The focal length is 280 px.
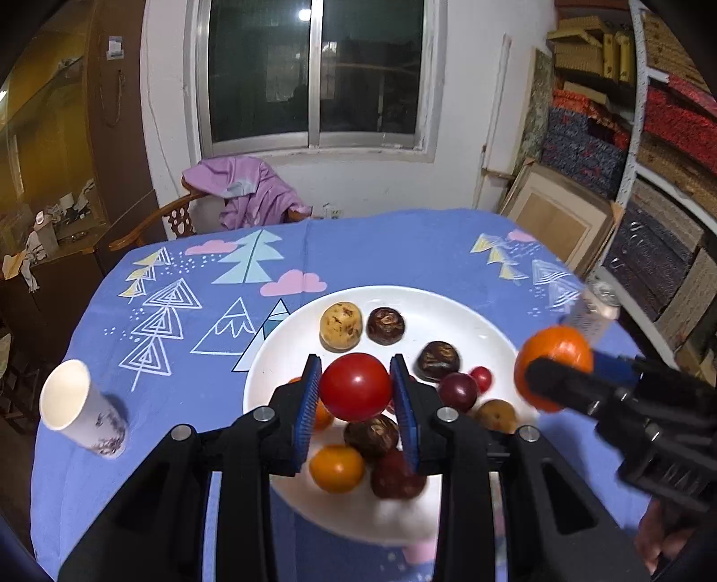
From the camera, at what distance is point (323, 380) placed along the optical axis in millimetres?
111

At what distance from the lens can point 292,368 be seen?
25.1cm

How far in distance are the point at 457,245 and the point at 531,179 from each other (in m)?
1.13

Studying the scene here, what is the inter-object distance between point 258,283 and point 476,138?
1354 mm

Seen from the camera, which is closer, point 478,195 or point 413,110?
point 413,110

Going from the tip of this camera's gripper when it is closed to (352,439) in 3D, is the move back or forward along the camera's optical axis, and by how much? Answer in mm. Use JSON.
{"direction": "forward", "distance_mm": 54}

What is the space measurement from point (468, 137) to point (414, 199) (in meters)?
0.45

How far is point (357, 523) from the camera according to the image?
0.449 ft

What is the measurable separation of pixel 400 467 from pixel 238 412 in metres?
0.15

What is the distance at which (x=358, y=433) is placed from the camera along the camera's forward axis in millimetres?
186

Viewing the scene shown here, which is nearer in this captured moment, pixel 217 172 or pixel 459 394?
pixel 459 394

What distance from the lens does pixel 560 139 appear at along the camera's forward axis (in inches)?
38.58

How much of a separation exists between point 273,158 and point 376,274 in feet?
3.39

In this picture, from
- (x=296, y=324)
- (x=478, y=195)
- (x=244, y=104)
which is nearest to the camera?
(x=296, y=324)

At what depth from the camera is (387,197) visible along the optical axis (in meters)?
1.32

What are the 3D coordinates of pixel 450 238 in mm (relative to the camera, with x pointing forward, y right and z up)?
(476, 176, 104)

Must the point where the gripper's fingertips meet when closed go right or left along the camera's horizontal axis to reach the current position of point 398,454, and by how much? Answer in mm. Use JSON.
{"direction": "right", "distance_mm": 30}

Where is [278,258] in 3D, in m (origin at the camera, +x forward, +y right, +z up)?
(0.402, -0.115, 0.055)

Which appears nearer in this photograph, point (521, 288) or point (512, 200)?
point (521, 288)

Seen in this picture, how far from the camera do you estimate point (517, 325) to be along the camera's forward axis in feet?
1.05

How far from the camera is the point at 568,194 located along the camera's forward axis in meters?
0.92

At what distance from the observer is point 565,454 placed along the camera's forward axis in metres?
0.18

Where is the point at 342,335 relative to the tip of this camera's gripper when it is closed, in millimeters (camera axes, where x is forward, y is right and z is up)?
(124, -11, -2)

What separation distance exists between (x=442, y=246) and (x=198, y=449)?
456 millimetres

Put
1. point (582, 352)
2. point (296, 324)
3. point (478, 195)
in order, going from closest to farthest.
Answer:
1. point (582, 352)
2. point (296, 324)
3. point (478, 195)

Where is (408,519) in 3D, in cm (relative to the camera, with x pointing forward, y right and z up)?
(14.4, 3.8, -15.9)

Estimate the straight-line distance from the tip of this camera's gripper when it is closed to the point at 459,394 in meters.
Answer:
0.12
